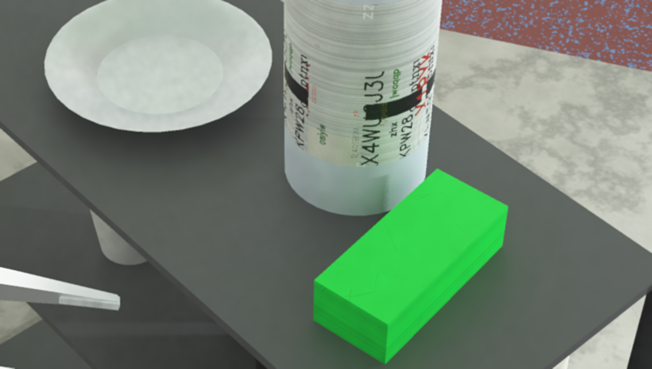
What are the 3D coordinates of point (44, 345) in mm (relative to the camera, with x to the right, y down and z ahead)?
(-246, 141, 1213)

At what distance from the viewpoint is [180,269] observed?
0.798m

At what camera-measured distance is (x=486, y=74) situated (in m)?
1.508

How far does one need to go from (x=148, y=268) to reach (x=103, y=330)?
6.6 centimetres

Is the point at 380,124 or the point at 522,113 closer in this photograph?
the point at 380,124

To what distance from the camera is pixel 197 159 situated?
866mm

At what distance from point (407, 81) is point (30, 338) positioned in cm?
57.4

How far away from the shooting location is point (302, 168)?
2.709 ft

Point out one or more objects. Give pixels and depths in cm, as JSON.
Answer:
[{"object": "block", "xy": [409, 265], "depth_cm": 75.8}]

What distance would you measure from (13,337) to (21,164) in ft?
0.766

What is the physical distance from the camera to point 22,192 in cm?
109.6

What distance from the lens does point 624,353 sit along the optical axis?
1228mm

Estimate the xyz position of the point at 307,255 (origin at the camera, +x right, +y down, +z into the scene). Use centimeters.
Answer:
(-1.1, 4.1, 80.8)

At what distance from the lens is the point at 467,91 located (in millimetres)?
1488

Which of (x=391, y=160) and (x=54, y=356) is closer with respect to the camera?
(x=391, y=160)

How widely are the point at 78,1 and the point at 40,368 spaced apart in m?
0.364

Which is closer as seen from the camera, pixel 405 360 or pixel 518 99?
pixel 405 360

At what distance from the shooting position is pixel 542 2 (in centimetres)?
262.5
